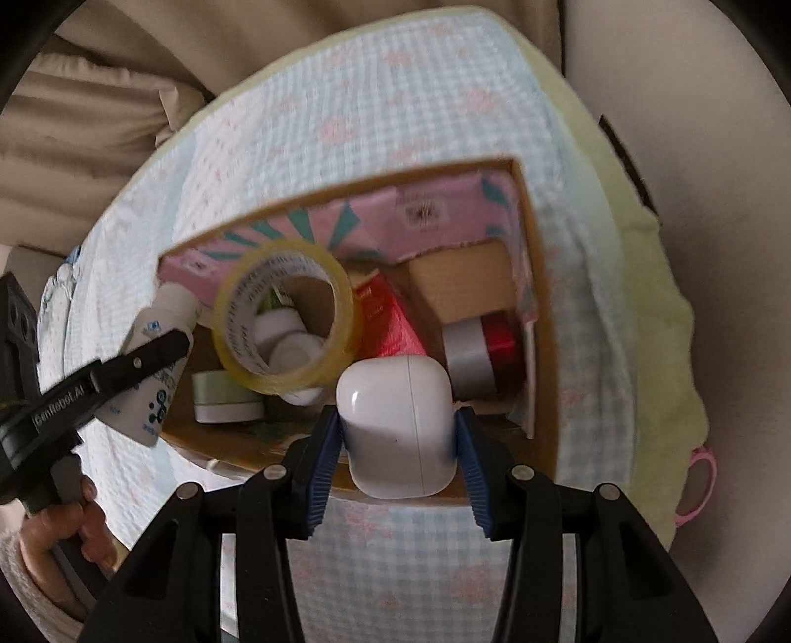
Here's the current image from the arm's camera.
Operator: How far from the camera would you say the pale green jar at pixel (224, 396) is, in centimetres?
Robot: 22 cm.
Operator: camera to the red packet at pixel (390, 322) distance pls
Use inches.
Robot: 8 in.
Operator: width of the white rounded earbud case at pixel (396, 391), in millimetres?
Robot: 41 mm.
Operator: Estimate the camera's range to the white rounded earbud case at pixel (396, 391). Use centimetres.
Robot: 11 cm.
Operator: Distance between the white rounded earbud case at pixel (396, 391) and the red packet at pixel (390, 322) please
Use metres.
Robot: 0.09 m.
